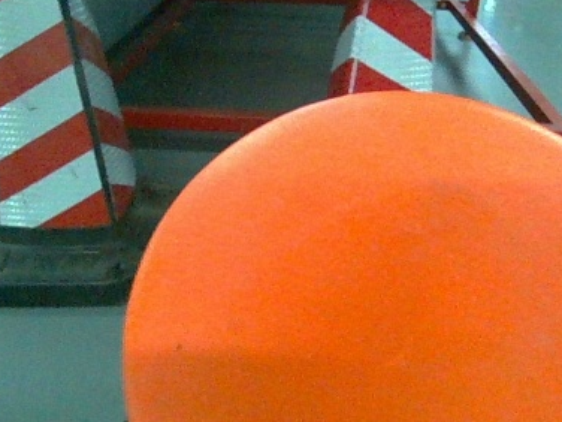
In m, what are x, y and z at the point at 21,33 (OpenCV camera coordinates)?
(-0.363, -0.249, 0.860)

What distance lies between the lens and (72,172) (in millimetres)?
954

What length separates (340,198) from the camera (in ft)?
0.251

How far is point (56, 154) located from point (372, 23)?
1.705 ft

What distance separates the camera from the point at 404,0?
88.4 cm

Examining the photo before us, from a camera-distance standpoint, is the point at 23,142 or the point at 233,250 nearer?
the point at 233,250

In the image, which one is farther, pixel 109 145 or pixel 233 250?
pixel 109 145

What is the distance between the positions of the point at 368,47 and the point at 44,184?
545 mm

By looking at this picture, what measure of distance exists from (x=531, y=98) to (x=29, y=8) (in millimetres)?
1167

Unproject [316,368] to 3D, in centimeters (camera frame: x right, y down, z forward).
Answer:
(0.4, 1.9, 7.1)

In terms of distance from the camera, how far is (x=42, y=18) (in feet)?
2.799

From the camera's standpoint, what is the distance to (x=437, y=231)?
0.241 feet

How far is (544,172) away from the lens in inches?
2.99

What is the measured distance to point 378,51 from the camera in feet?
2.984

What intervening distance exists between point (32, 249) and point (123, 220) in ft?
0.497

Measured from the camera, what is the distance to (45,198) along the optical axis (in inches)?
38.09
